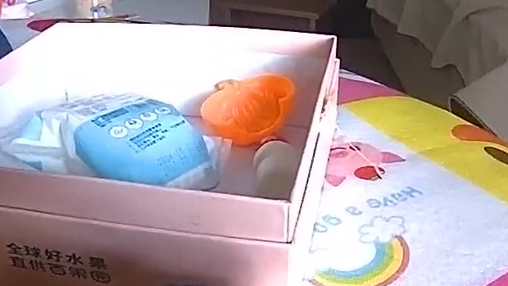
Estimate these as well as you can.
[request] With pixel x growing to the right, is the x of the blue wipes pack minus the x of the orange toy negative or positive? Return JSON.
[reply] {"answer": "negative"}
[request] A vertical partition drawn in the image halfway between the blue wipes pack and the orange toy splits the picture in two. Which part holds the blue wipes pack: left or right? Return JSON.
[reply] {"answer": "left"}
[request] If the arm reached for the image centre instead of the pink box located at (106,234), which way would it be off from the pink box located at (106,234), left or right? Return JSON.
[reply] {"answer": "right"}
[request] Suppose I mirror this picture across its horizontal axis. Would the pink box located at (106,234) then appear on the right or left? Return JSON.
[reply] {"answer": "left"}
